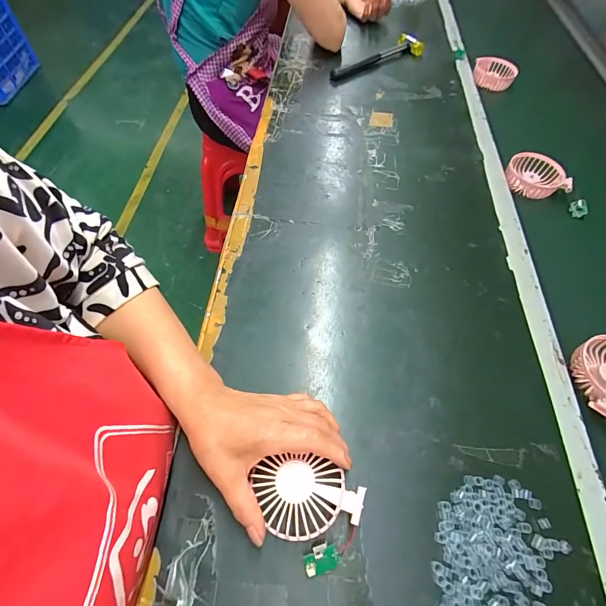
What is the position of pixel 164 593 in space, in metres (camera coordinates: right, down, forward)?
(-0.116, 0.244, 0.280)

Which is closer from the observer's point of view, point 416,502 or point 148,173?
point 416,502

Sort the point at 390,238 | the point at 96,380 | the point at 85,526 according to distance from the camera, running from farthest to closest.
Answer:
1. the point at 390,238
2. the point at 96,380
3. the point at 85,526

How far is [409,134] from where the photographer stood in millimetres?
600

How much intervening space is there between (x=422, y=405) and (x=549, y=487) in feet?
0.43

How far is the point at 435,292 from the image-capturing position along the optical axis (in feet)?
1.44

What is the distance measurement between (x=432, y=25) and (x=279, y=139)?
1.950ft

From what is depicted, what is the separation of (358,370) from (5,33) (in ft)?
6.91

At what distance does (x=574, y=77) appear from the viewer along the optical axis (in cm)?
116.5

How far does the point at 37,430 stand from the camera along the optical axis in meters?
0.20

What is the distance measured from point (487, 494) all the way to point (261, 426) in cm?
22.7

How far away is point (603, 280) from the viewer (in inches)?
23.93

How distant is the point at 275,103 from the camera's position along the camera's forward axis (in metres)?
0.64

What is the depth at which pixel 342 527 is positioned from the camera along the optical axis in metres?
0.31

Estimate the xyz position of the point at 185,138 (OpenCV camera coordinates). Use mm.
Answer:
(-618, -866, 1762)

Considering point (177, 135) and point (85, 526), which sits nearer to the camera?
point (85, 526)

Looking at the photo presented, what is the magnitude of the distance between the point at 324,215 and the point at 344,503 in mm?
371

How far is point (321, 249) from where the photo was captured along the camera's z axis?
1.541 feet

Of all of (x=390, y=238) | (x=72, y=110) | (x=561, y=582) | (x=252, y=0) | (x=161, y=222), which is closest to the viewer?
(x=561, y=582)

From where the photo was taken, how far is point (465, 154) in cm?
56.8

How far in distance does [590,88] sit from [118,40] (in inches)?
89.77

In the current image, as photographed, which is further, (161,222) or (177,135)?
(177,135)

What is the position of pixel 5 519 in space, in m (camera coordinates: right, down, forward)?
(-0.154, 0.112, 0.173)
